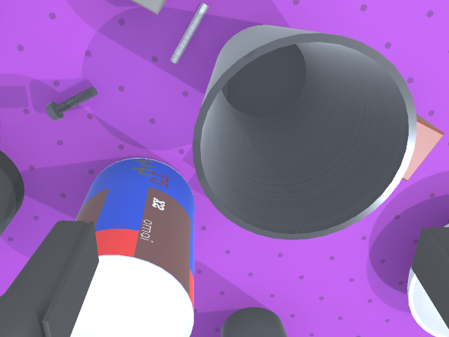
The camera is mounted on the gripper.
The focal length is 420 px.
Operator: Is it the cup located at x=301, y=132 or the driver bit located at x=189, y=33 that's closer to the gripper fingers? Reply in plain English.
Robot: The closer one is the cup.
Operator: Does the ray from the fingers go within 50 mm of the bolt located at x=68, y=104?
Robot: No.
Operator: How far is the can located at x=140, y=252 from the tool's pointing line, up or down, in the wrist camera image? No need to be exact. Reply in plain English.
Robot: Move 59 mm down.
